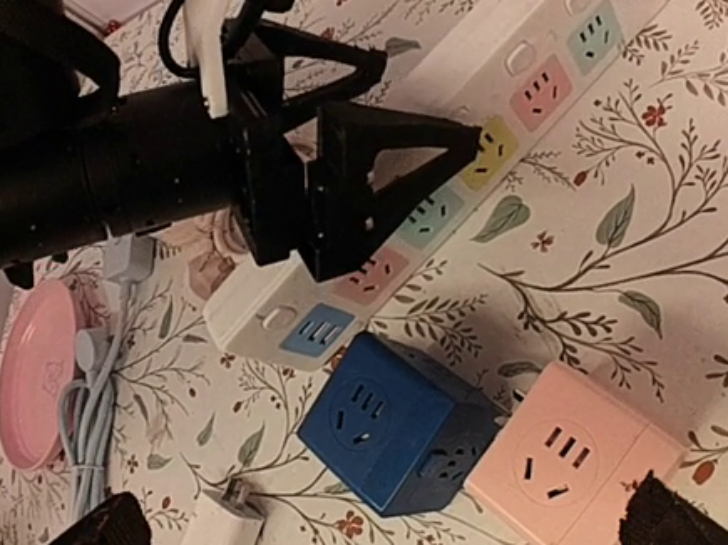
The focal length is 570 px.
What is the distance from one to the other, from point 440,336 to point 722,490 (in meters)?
0.157

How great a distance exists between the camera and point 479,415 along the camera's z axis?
231 mm

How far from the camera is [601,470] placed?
172 mm

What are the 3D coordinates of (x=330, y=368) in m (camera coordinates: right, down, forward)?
(-0.019, 0.056, 0.327)

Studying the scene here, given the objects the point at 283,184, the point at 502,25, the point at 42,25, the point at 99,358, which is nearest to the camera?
the point at 42,25

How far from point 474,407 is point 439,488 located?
46 mm

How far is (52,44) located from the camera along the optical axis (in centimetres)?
14.8

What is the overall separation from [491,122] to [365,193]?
0.297 feet

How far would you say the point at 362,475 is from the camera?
225 mm

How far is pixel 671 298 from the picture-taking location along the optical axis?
22.7 cm

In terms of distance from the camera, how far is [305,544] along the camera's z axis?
0.980 feet

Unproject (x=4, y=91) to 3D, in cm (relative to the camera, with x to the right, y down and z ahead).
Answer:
(-11.5, -5.6, 15.0)

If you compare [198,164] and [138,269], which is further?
[138,269]

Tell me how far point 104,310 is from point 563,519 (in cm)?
45.1

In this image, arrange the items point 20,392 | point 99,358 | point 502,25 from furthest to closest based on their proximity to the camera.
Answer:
point 20,392 > point 99,358 > point 502,25

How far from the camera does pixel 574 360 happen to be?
246 mm

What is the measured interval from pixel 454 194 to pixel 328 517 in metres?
0.186

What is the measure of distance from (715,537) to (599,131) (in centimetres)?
24.2

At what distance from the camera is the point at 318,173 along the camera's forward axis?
0.199 metres

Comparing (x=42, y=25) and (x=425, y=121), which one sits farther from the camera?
(x=425, y=121)

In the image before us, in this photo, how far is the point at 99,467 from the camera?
0.416 m

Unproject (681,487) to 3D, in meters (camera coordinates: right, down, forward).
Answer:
(0.131, 0.091, 0.201)

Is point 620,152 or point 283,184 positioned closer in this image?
point 283,184
